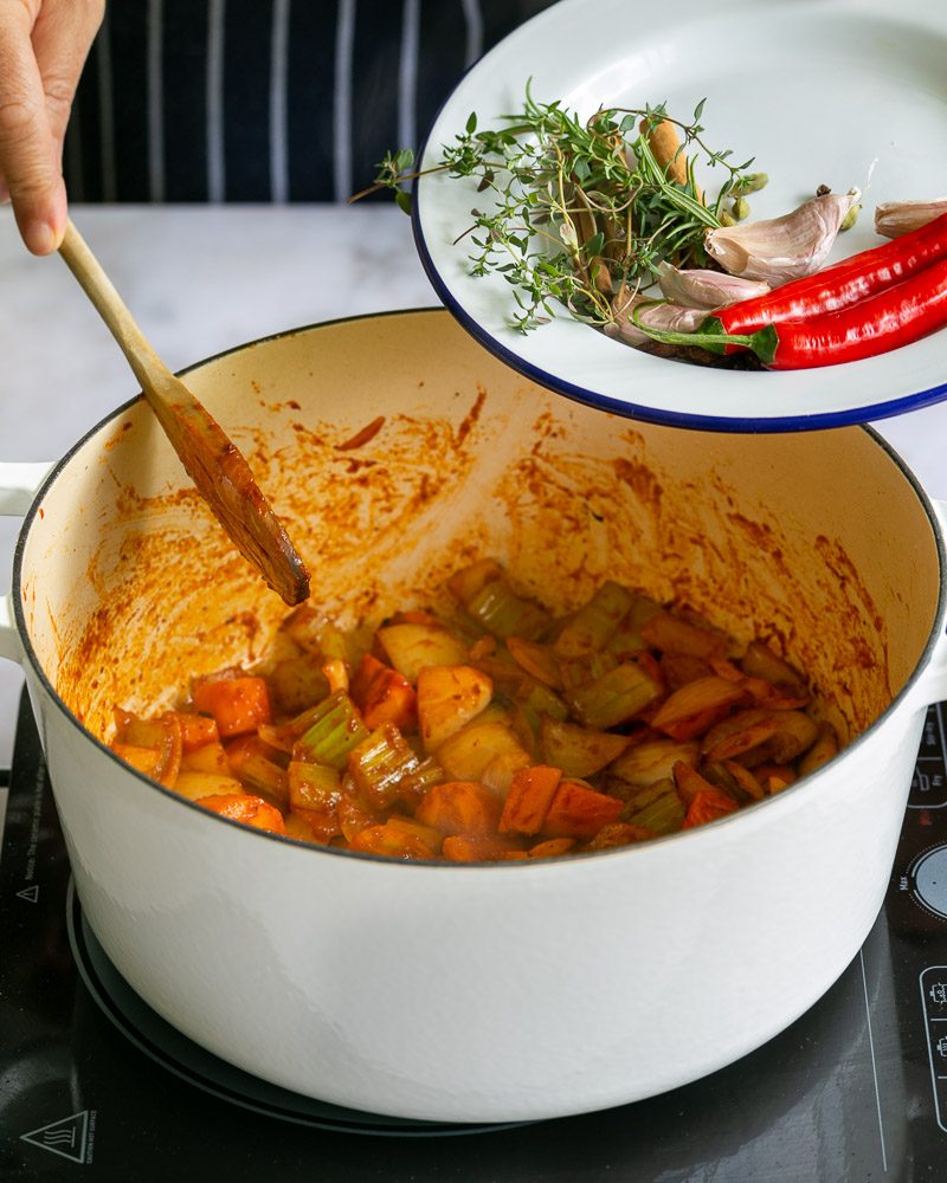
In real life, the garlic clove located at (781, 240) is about 4.2 cm long.
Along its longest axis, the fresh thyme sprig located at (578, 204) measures 10.0 cm.
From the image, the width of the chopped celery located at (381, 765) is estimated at 2.1 cm.
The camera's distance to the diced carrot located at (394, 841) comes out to 62.4 cm.
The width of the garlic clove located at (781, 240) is 1.7 cm.
